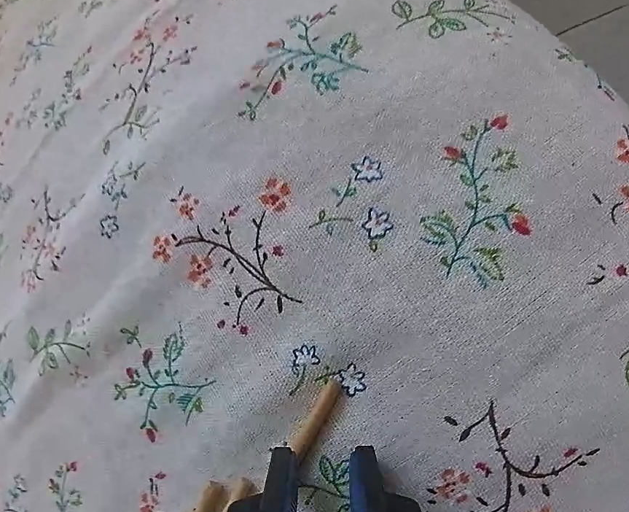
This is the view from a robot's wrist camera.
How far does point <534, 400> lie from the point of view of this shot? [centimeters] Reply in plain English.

The distance between the lens and point <534, 400> is 10.8 centimeters.

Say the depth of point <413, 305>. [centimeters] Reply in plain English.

Point <413, 305> is at a depth of 12.5 centimeters.

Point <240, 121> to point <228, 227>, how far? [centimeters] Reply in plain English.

The segment joining point <240, 121> and point <228, 227> has a length of 4.1 centimeters.

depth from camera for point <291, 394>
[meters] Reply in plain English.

The estimated depth of point <291, 394> from the camera is 0.129 meters.

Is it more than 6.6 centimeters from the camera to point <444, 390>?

yes

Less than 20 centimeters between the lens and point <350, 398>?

yes

